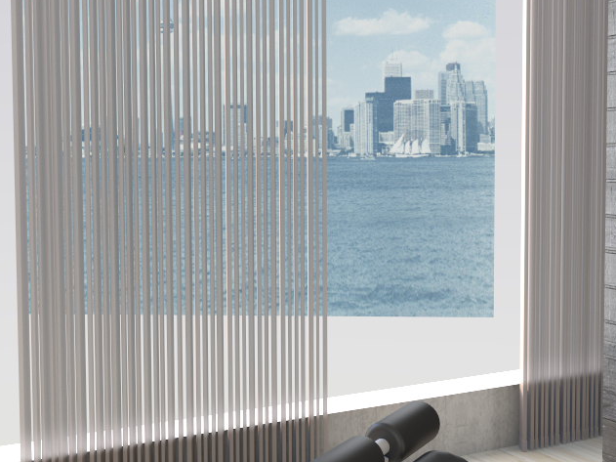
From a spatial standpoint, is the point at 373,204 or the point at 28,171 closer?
the point at 28,171

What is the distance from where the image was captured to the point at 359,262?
3258cm

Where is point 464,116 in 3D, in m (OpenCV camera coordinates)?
(5.71, -4.20, 32.04)

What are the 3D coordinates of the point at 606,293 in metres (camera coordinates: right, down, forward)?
(1.06, 0.22, 3.18)

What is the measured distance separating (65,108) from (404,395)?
1.80m

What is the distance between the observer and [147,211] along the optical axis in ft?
9.30

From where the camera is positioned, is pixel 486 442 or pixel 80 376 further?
pixel 486 442

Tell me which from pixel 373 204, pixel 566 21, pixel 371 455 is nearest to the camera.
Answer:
pixel 371 455

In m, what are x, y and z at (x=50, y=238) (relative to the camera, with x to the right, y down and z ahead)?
(-0.80, 0.02, 2.65)

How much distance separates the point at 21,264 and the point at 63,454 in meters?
0.63

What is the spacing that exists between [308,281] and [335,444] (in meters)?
0.66

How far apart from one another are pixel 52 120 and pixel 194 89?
1.60 ft

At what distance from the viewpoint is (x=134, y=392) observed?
2.86 metres

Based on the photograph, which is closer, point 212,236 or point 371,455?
point 371,455

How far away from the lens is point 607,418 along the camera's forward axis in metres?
3.21

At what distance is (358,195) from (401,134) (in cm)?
276

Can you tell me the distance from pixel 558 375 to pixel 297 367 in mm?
1261

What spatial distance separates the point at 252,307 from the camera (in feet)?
9.89

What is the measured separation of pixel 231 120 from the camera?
32.2m

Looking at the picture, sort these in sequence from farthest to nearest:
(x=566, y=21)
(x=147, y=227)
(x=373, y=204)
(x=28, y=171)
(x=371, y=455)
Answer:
(x=373, y=204) > (x=566, y=21) > (x=147, y=227) > (x=28, y=171) > (x=371, y=455)

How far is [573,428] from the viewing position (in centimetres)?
380

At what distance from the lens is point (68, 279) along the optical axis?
269cm

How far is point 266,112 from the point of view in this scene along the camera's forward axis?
2.98m
